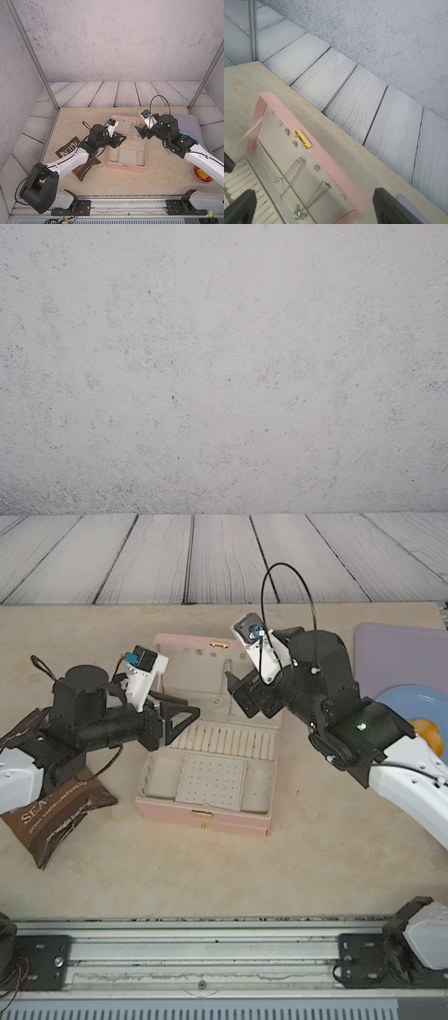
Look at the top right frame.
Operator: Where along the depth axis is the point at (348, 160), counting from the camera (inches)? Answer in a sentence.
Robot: From the viewpoint of this photo, the point at (348, 160) is 17 in away.
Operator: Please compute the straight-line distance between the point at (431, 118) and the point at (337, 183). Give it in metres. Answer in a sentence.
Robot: The segment joining the point at (431, 118) and the point at (337, 183) has a length of 0.41 m.
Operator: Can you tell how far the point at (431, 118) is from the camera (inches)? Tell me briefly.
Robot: The point at (431, 118) is at a depth of 18 in.
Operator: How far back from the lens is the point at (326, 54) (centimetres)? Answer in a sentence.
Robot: In camera coordinates, the point at (326, 54) has a depth of 50 cm.
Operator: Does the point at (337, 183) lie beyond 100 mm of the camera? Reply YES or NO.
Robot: YES
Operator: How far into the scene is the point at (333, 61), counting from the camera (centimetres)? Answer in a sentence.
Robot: The range from the camera to the point at (333, 61) is 50 cm.
